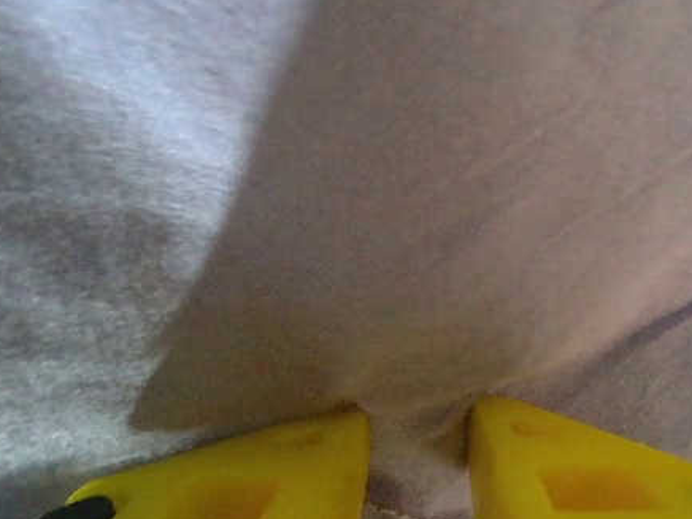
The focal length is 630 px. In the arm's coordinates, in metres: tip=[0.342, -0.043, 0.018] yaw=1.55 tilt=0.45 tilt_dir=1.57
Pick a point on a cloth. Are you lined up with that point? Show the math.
Cloth: pixel (527, 100)
Going straight down, the gripper lands at: (406, 428)
Error right in the picture ≈ 0.017 m
Error up in the picture ≈ 0.048 m
Picture right, in the arm's axes = (cos(yaw), sin(yaw)) = (cos(1.55), sin(1.55)) = (0.021, 1.000)
Picture up, in the arm's axes = (-sin(yaw), cos(yaw)) = (-1.000, 0.021)
Move = error right × picture right + error up × picture up = 0.017 × (0.021, 1.000) + 0.048 × (-1.000, 0.021) = (-0.048, 0.018) m
Target = tip + move = (0.342, -0.043) + (-0.048, 0.018) = (0.294, -0.025) m
Distance to move = √((-0.048)² + 0.018²) = 0.051 m
Lined up (within 0.02 m)? 0.051 ≥ 0.02, so no
